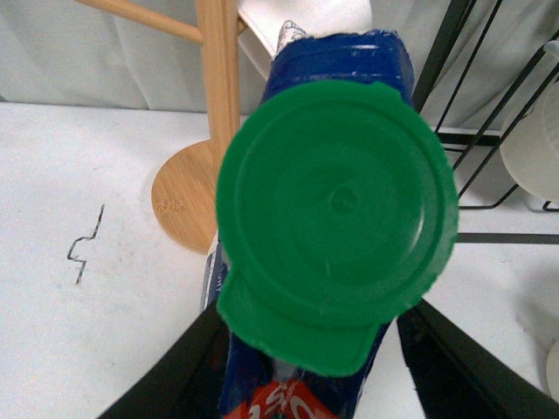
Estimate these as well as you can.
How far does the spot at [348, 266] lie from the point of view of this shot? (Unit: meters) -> 0.05 meters.
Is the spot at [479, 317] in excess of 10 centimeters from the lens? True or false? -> True.
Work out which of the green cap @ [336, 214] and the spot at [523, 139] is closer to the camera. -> The green cap @ [336, 214].
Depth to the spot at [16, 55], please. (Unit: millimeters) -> 299 millimeters.
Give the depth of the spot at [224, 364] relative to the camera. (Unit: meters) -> 0.08 meters.
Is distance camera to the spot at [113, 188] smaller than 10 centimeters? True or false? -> False.
